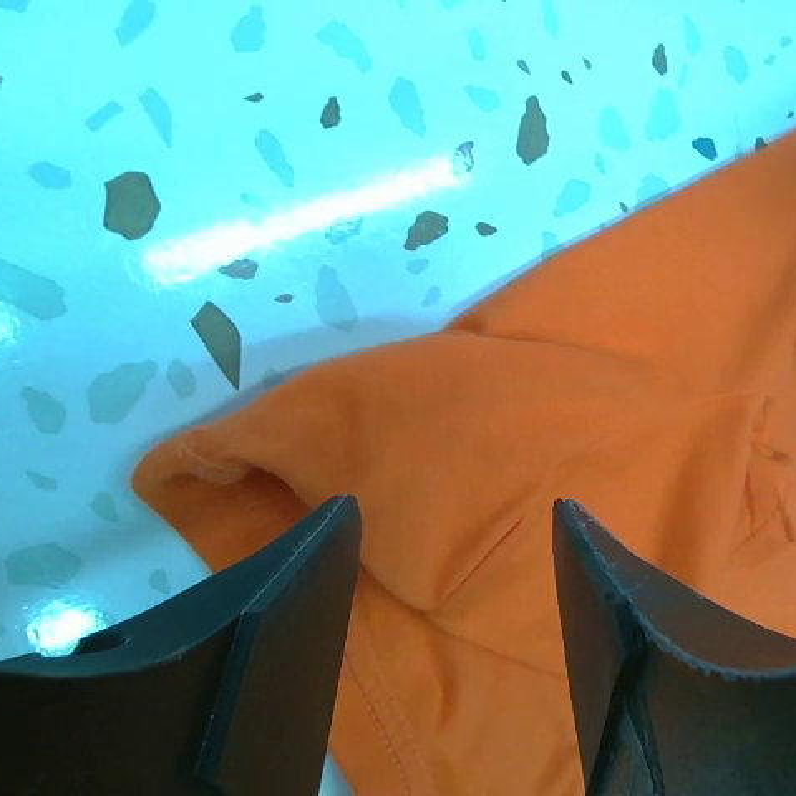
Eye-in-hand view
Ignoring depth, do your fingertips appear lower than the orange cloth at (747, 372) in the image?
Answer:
yes
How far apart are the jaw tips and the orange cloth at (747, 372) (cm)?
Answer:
19.6 centimeters
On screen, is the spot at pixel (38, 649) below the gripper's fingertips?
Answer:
yes
